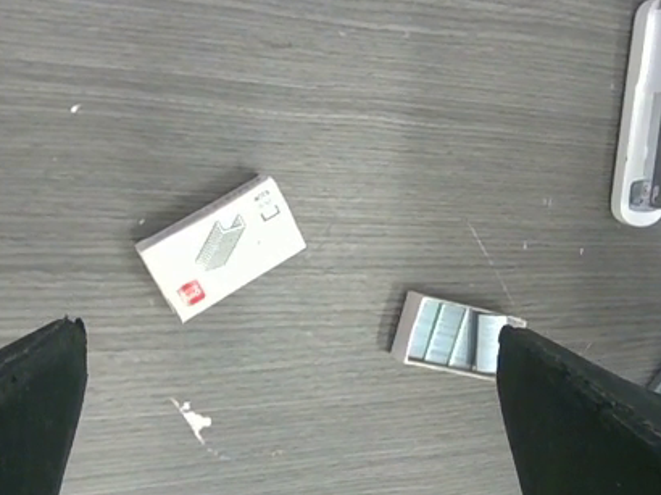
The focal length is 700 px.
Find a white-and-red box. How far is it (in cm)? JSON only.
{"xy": [237, 237], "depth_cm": 25.0}
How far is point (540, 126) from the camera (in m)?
0.312
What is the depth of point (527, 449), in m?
0.125
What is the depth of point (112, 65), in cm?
24.0
